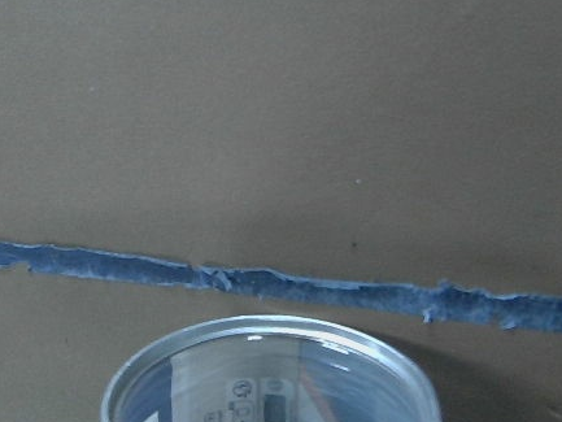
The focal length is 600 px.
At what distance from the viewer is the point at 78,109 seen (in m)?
0.172

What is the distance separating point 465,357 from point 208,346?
71 millimetres

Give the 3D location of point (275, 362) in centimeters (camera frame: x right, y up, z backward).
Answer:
(-0.2, -4.3, -17.4)

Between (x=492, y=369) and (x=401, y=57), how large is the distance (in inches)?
3.44

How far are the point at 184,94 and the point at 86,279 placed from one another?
2.65 inches

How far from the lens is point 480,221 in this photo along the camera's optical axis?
0.524 ft

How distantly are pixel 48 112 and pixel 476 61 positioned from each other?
119mm

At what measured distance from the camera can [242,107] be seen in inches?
6.43

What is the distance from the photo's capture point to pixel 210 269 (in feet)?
0.581

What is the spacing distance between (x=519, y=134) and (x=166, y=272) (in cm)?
10.4

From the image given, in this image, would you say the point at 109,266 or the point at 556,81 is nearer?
the point at 556,81

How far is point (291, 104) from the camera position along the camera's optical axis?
0.161 m

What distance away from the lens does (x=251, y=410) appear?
0.574 ft

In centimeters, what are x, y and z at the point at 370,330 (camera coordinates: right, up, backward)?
(2.5, -3.3, -17.3)

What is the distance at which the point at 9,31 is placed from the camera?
0.557 feet

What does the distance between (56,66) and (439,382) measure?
141 mm

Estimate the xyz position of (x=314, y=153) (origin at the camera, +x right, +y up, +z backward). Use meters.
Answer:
(0.009, 0.015, -0.163)

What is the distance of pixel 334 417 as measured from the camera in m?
0.172

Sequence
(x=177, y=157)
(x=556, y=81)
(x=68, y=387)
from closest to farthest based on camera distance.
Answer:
(x=556, y=81)
(x=177, y=157)
(x=68, y=387)

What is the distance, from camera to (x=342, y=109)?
0.159 meters

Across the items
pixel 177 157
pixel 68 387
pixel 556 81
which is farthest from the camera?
pixel 68 387

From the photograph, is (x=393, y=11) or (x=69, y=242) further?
(x=69, y=242)

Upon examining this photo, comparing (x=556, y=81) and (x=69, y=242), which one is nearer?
(x=556, y=81)
